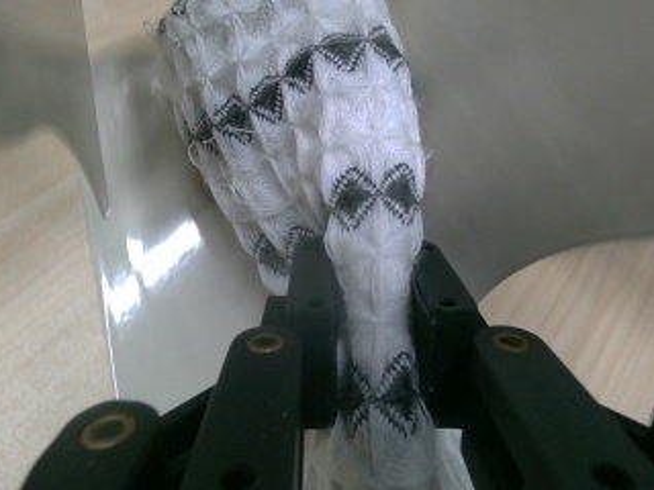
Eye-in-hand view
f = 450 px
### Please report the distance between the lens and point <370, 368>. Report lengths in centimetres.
That's 8.1 cm.

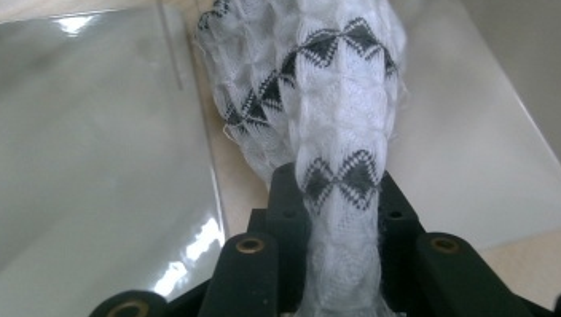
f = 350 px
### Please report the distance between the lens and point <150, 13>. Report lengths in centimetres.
That's 16.4 cm.

